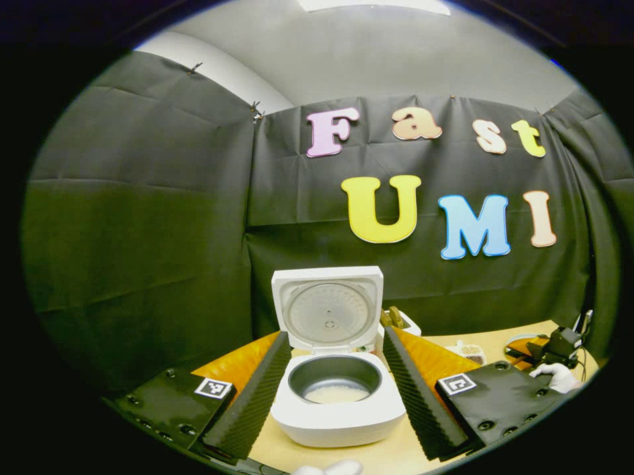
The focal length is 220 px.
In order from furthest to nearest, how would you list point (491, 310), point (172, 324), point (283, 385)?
point (491, 310)
point (172, 324)
point (283, 385)

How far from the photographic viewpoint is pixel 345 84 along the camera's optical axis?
204.0 cm

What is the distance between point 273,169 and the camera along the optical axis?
43.10 inches

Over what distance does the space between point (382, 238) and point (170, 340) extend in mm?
1044

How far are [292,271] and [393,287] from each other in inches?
23.46

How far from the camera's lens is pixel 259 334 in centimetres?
108.1

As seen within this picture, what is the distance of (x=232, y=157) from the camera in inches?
40.01

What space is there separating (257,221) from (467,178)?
1.081 metres

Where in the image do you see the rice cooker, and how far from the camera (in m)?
(337, 395), 0.402 m

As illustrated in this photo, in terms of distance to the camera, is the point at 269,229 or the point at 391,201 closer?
the point at 391,201

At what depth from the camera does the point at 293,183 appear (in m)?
1.050

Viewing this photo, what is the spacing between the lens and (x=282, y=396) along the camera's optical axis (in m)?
0.331

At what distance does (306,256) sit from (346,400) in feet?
2.418

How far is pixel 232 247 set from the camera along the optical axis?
3.255 feet

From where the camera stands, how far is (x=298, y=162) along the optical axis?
105.3 cm

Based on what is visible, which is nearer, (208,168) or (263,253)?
(208,168)

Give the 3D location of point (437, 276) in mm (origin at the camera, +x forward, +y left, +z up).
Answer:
(825, -540, -198)

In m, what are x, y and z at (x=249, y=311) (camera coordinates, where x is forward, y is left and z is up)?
(1.024, 0.367, -0.446)
